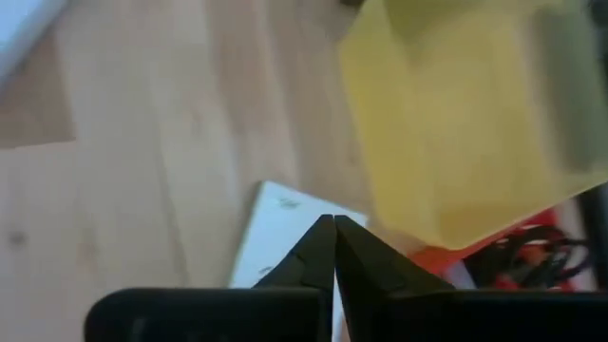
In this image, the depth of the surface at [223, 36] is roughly 22.0 centimeters.
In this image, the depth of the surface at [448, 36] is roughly 31.3 centimeters.
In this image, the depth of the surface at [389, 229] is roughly 26.2 centimeters.
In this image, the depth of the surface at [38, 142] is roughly 17.0 centimeters.
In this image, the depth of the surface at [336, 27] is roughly 26.1 centimeters.
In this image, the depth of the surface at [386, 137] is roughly 26.8 centimeters.
